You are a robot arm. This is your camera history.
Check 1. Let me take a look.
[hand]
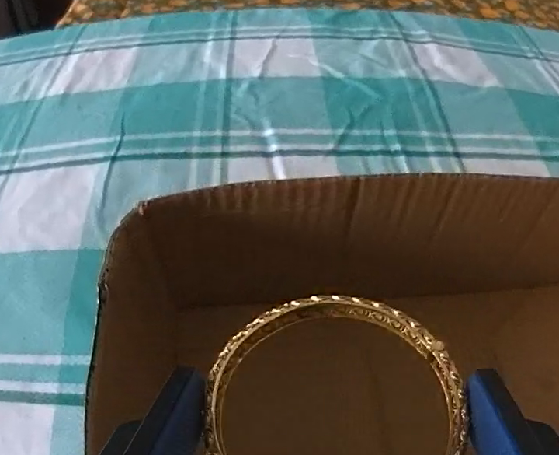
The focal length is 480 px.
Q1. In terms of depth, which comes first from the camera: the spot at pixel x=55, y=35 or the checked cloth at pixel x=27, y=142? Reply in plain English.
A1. The checked cloth at pixel x=27, y=142, by the look of it.

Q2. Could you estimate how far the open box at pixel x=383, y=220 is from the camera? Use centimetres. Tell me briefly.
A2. Around 20.5 cm.

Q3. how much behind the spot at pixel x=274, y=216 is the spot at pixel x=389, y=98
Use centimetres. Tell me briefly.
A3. Looks like 18.9 cm.

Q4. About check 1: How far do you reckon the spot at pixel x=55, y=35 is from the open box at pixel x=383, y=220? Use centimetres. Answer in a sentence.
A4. They're about 45.0 cm apart.

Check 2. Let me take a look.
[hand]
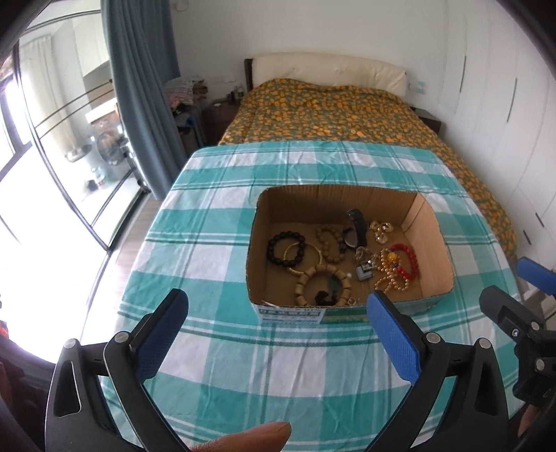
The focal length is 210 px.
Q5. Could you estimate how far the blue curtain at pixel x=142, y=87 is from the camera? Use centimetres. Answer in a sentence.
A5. Its depth is about 110.8 cm.

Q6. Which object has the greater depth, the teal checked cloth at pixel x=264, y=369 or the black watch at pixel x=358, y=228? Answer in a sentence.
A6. The black watch sits farther back.

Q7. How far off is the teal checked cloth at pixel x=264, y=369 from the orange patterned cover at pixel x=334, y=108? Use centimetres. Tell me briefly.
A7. Somewhere around 192.6 cm.

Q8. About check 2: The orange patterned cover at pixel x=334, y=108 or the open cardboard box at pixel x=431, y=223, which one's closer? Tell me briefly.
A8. The open cardboard box, by the look of it.

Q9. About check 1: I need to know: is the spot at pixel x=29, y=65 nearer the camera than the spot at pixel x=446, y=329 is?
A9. Nope

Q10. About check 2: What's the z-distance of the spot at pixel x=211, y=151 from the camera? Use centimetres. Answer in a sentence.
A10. It's 65.9 cm away.

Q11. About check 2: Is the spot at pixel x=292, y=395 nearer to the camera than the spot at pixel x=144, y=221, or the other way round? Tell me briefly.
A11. The spot at pixel x=292, y=395.

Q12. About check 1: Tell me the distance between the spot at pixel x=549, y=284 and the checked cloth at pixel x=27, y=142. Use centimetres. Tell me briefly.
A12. 39.6 cm

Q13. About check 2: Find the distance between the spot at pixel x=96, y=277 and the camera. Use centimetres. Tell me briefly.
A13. Roughly 121.0 cm from the viewpoint.

